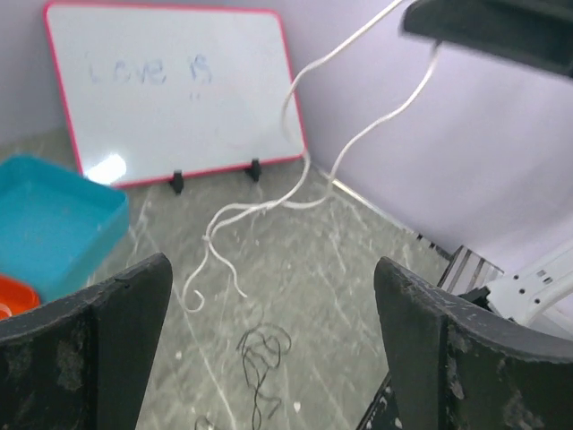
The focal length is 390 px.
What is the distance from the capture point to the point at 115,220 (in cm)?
53.9

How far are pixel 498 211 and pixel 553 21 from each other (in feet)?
1.980

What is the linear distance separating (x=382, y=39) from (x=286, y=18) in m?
0.212

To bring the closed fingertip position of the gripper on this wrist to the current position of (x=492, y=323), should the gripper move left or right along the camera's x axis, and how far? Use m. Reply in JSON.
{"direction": "right", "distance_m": 0.052}

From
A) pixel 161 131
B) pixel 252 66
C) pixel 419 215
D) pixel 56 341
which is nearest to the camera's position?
pixel 56 341

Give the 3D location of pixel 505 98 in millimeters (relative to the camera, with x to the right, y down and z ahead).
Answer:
(355, -189, 621)

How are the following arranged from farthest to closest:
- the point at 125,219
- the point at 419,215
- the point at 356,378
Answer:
the point at 419,215, the point at 125,219, the point at 356,378

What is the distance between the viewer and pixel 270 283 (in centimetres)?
59.4

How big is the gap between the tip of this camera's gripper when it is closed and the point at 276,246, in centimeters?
50.0

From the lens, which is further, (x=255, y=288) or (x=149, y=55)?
(x=149, y=55)

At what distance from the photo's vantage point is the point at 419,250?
29.30 inches

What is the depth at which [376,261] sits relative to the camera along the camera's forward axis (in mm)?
690

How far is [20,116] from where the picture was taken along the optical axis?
650 mm

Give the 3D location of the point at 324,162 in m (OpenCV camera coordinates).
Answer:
(0.087, -0.120, 0.889)

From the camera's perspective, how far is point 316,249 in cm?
67.0

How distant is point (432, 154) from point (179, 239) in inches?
19.24

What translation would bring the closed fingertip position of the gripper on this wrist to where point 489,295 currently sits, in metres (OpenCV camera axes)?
(0.253, 0.079, 0.318)

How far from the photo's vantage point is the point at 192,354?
0.485 m

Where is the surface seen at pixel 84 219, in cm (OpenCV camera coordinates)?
(-30.4, 0.7, 57.9)

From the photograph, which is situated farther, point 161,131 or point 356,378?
point 161,131

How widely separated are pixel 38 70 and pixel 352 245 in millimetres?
607

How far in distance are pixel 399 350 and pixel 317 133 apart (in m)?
0.784

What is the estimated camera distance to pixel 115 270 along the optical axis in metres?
0.537

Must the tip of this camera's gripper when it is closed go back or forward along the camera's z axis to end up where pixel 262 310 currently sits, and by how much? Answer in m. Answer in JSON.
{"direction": "forward", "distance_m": 0.407}

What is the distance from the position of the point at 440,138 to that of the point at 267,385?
523 mm

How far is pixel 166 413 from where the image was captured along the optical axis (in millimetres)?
430
